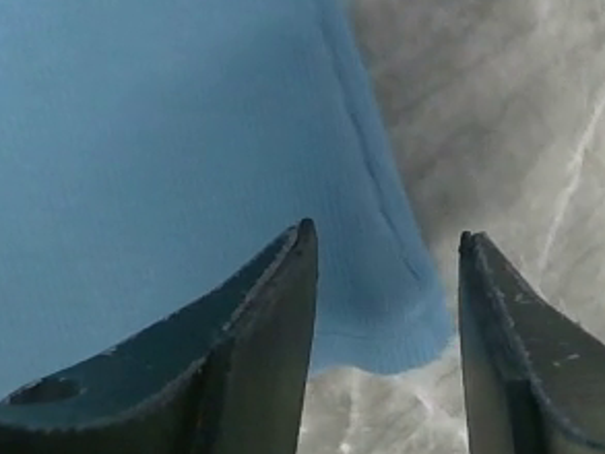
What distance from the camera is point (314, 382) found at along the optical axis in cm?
20.1

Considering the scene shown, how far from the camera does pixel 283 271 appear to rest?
12.2cm

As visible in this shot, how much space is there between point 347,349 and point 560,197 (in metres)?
0.065

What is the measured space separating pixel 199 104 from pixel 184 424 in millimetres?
115

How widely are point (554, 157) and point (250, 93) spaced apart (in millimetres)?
77

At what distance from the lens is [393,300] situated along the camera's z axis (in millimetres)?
197

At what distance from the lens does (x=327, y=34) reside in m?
0.172

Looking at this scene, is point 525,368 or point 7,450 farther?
point 525,368

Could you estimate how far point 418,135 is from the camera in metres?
0.184

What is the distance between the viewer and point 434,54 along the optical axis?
0.178 m

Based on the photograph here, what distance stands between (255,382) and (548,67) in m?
0.129

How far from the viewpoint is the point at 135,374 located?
85mm

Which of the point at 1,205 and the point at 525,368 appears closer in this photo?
the point at 525,368

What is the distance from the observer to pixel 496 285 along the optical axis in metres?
0.111

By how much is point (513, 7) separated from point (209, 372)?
127 mm

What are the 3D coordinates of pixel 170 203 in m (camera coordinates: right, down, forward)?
(-0.027, -0.005, 0.177)

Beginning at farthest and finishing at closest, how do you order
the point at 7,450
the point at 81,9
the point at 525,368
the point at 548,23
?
the point at 548,23, the point at 81,9, the point at 525,368, the point at 7,450

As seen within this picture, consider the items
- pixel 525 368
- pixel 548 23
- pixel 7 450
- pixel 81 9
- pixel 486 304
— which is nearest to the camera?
pixel 7 450

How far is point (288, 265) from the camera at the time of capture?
0.407ft

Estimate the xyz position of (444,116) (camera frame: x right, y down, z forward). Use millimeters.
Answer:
(33, -26, 184)

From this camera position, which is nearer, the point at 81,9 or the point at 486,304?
the point at 486,304

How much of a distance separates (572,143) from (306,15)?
2.95 inches

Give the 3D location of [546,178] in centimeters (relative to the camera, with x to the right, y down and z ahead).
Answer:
(6.1, -1.2, 19.6)
